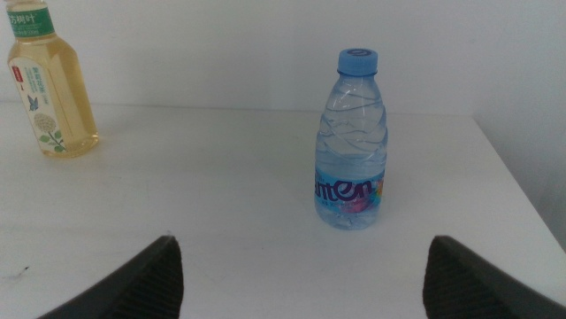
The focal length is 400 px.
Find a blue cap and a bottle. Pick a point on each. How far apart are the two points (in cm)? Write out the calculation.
Blue cap: pixel (356, 58), depth: about 31.3 cm
Bottle: pixel (350, 155), depth: about 34.5 cm
Difference across the image: about 7.5 cm
Depth difference = 34.5 - 31.3 = 3.2 cm
Straight-line distance = sqrt(difference across the image^2 + depth difference^2) = sqrt(7.5^2 + 3.2^2) = 8.2 cm
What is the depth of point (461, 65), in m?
0.571
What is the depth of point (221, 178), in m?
0.466
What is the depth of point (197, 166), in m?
0.491
